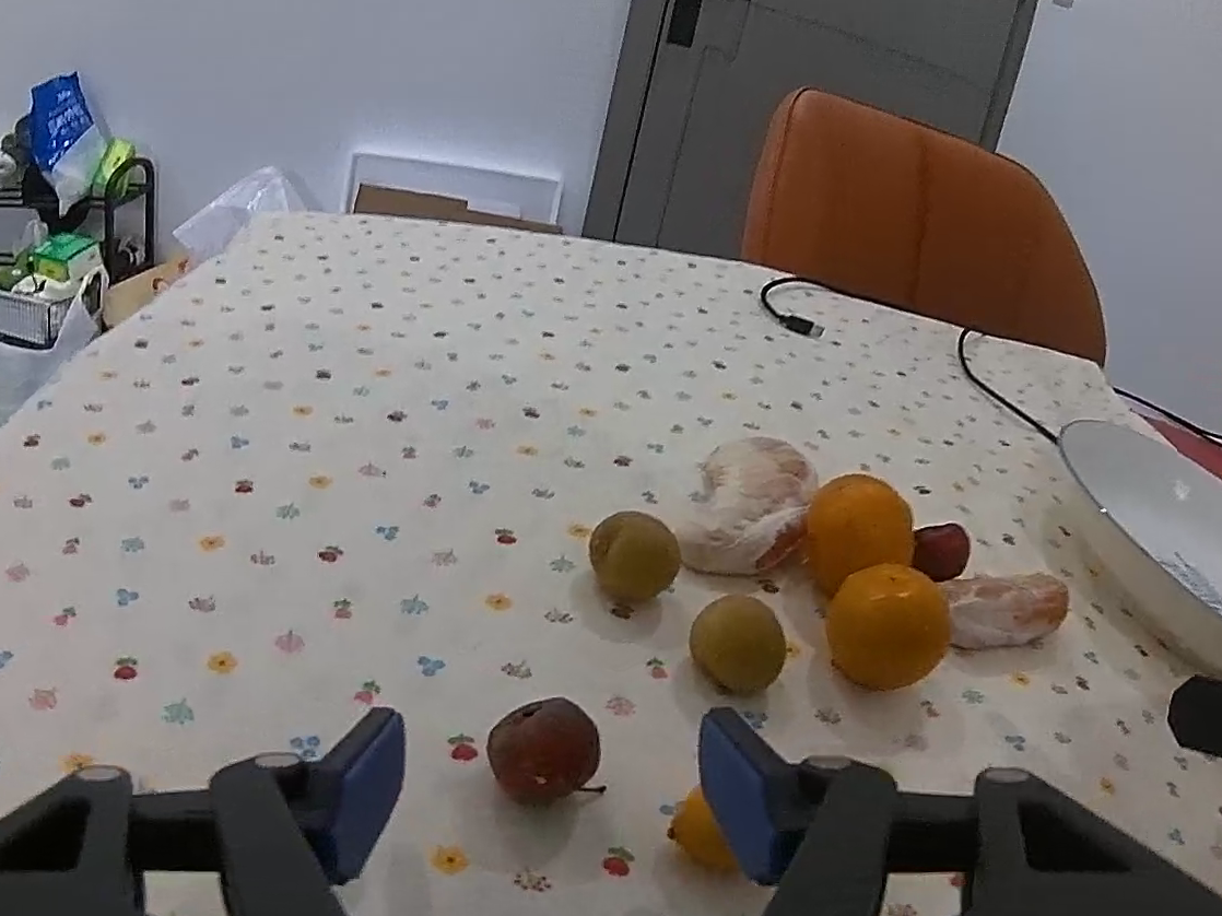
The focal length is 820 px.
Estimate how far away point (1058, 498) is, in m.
0.38
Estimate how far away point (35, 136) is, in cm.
128.4
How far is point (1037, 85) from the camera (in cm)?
136.0
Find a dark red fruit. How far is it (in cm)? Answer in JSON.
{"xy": [544, 751], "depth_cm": 17.2}
